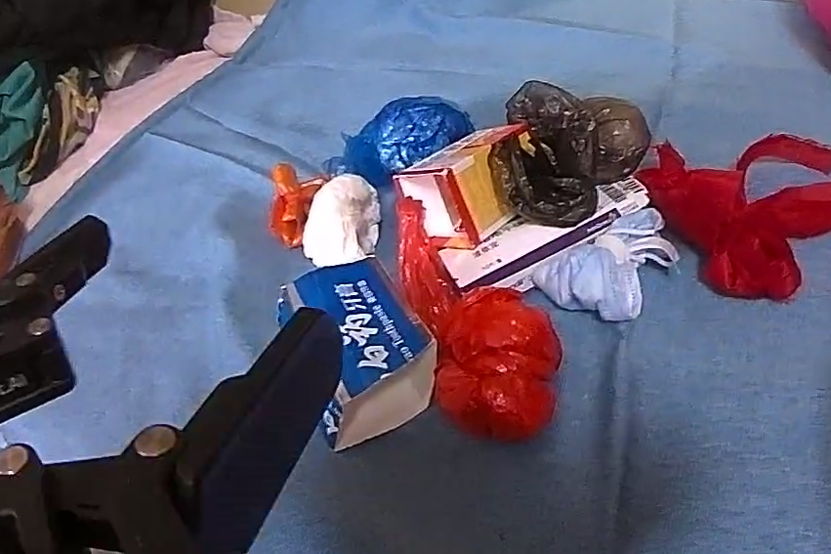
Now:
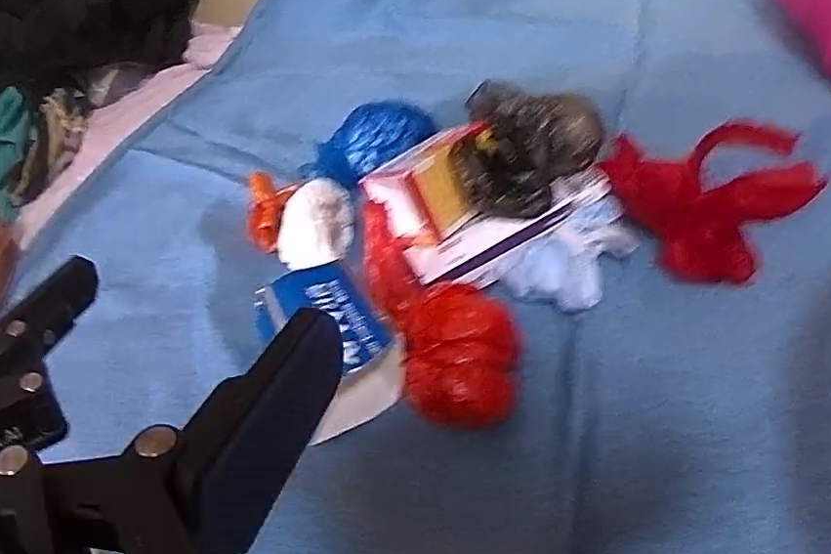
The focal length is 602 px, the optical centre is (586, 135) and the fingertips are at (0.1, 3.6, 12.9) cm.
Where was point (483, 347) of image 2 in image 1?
[525, 356]
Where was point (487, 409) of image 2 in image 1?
[529, 421]
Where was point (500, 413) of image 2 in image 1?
[541, 425]
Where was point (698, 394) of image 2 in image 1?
[742, 410]
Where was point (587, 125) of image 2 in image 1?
[633, 131]
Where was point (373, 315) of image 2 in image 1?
[405, 318]
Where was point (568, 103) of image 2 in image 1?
[615, 108]
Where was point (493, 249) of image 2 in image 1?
[533, 254]
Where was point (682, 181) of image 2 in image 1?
[726, 192]
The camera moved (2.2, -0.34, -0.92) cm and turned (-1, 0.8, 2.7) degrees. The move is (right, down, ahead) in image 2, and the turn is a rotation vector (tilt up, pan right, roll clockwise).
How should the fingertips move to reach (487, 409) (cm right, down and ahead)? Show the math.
Match in image 1: (529, 421)
Lens distortion: too large to triangulate
Depth: about 24.3 cm
Right of the camera: about -4.3 cm
Down from the camera: about 12.1 cm
Offset = (right, down, depth) - fingertips = (-4.3, 12.1, 24.3) - (0.1, 3.6, 12.9) = (-4.4, 8.5, 11.4) cm
Would closing now pinch that exact spot? no
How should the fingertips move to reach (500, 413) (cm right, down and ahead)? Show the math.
Match in image 1: (541, 425)
Lens distortion: too large to triangulate
Depth: about 24.7 cm
Right of the camera: about -3.8 cm
Down from the camera: about 12.4 cm
Offset = (right, down, depth) - fingertips = (-3.8, 12.4, 24.7) - (0.1, 3.6, 12.9) = (-3.9, 8.8, 11.8) cm
Would closing now pinch that exact spot? no
